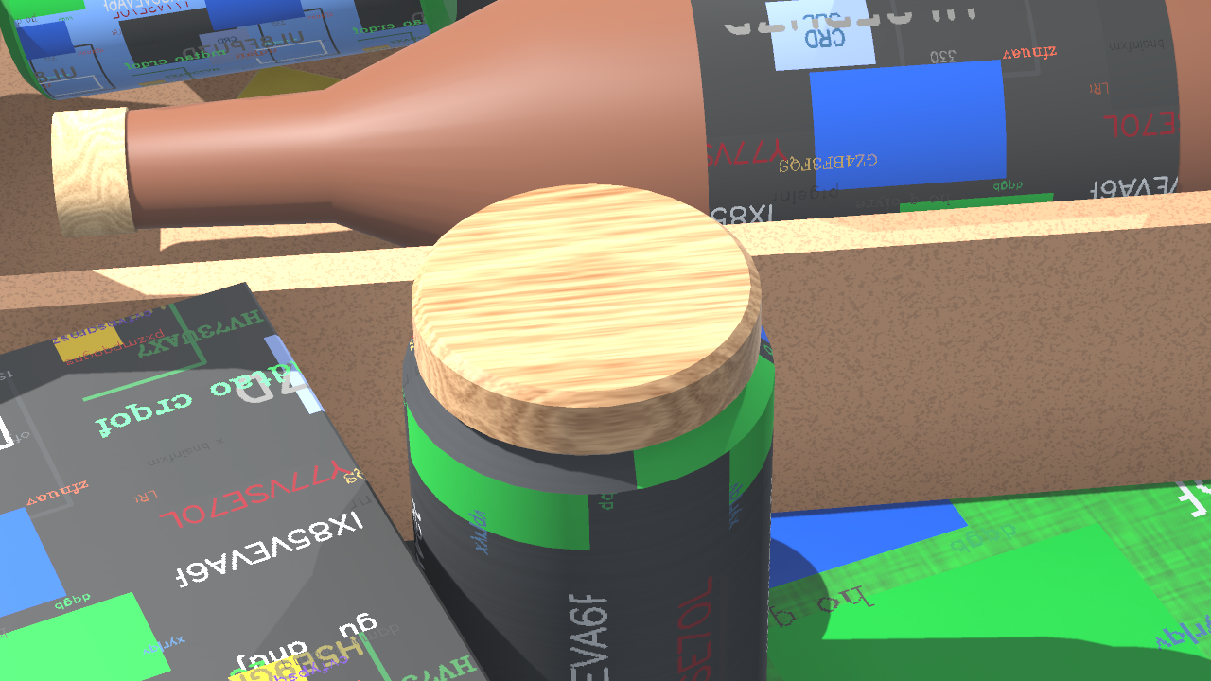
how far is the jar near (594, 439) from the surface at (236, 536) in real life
73mm
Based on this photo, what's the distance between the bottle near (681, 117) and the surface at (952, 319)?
83mm
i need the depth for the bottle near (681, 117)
690mm
